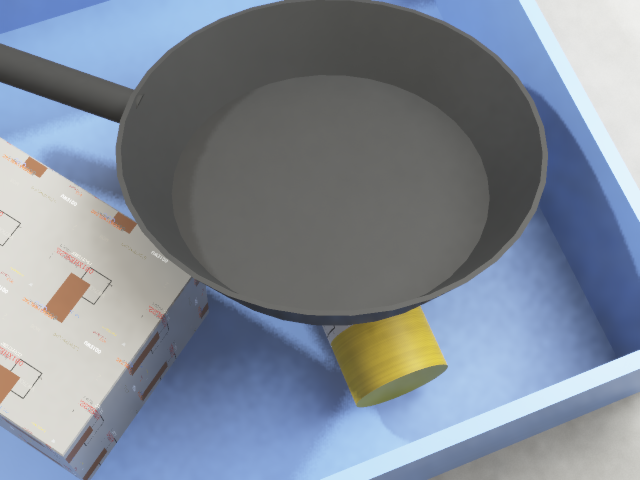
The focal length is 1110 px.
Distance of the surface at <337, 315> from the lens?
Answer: The camera is 545 mm from the surface at <337, 315>.
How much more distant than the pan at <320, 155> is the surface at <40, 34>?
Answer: Around 108 mm, I think.
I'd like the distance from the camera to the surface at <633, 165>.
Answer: 765 mm.
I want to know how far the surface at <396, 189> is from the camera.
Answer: Depth: 650 mm.
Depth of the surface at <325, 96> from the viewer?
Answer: It's about 696 mm away.
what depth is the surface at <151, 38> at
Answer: Maybe 777 mm.
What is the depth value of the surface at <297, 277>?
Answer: 610 mm from the camera.
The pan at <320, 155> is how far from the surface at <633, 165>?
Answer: Somewhere around 238 mm.
